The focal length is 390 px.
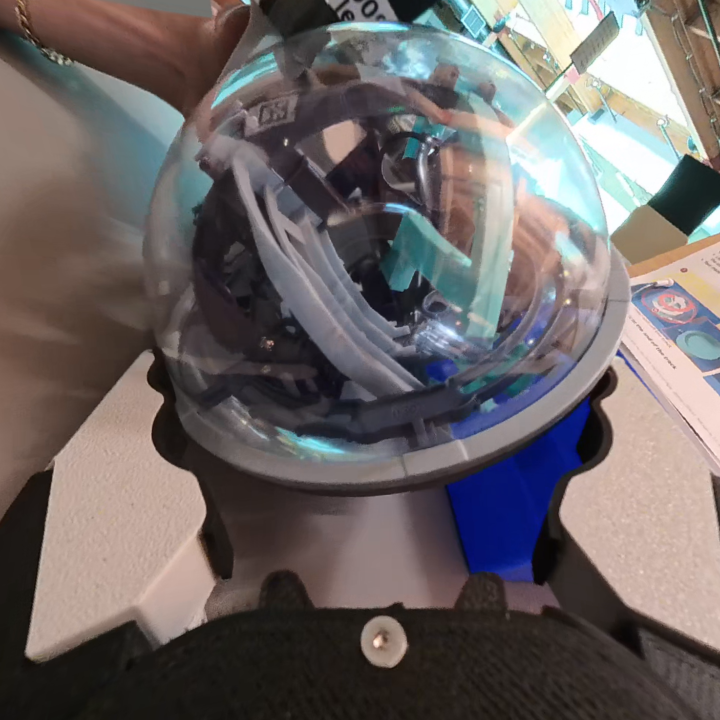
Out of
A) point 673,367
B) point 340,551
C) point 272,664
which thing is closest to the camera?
point 272,664

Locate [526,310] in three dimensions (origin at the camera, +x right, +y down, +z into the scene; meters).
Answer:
(0.041, -0.012, 0.094)

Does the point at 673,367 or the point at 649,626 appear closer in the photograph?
the point at 649,626

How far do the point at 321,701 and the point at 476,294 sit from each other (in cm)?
7.9

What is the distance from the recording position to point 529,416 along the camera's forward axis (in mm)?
90

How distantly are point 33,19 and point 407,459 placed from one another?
295 mm

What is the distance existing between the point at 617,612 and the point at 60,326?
18.3 centimetres

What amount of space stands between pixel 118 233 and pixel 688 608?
239 mm

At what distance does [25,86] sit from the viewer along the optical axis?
8.69 inches

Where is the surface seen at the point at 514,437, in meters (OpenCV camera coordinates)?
(0.036, 0.018, 0.088)

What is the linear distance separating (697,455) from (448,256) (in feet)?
0.224

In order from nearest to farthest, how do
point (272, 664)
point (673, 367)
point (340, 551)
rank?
point (272, 664), point (340, 551), point (673, 367)

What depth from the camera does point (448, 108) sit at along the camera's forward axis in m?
0.098

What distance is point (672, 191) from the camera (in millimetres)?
1646

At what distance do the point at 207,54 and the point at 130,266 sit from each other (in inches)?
4.81

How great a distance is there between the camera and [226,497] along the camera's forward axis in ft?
0.493

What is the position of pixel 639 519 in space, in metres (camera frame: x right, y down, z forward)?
(0.050, 0.028, 0.066)

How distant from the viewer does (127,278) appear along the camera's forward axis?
0.608ft

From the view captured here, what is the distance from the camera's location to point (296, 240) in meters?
0.095

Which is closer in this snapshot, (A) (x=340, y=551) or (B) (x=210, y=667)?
(B) (x=210, y=667)

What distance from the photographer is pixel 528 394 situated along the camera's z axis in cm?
9.2

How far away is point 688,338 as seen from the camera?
0.363 m
